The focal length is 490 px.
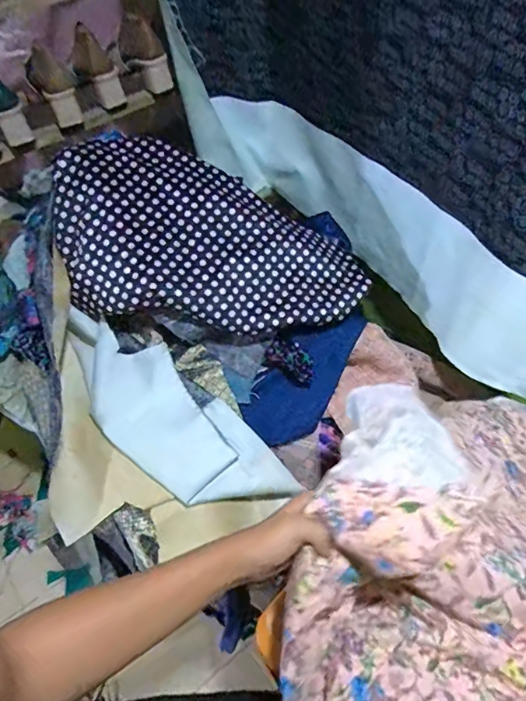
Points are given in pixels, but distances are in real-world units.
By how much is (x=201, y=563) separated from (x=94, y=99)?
2.953 ft

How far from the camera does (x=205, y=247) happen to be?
2.584ft

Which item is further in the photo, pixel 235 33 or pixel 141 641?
pixel 235 33

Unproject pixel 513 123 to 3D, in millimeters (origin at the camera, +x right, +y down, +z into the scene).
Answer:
(314, -284, 616)

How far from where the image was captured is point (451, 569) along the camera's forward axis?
1.448 ft

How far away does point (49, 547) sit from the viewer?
135.0cm

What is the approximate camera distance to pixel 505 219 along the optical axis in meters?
0.673

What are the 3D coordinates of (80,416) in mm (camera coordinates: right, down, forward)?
(-306, 110, 826)

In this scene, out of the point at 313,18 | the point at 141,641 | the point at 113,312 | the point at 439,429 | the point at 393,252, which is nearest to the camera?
the point at 141,641

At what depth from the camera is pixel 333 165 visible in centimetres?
102.5

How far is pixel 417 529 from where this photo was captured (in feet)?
1.300

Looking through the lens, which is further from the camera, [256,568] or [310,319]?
[310,319]

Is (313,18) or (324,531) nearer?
(324,531)

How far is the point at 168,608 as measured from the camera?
406 mm

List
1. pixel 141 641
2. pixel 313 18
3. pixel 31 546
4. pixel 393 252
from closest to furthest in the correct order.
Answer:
pixel 141 641, pixel 313 18, pixel 393 252, pixel 31 546

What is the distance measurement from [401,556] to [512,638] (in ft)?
0.575

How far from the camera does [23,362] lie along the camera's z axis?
91.9cm

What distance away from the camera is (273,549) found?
0.427 metres

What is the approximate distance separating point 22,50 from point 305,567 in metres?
1.351

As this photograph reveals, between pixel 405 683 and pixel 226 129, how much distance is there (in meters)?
1.002

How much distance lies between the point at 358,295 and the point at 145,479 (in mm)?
459

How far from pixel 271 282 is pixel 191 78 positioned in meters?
0.459

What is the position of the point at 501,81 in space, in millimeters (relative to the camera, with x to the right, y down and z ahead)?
(295, -334, 610)
